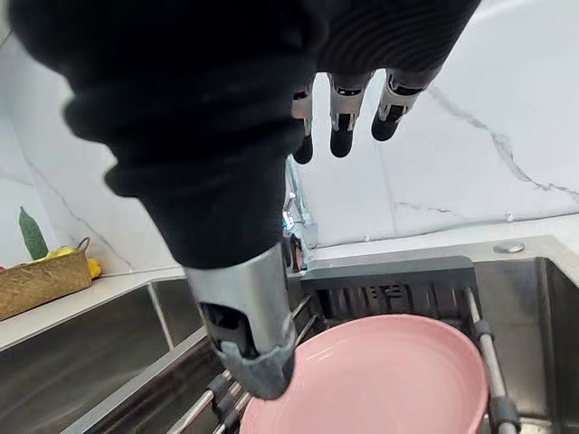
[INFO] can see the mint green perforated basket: NO
[INFO] the woven basket depth estimate: 0.67 m
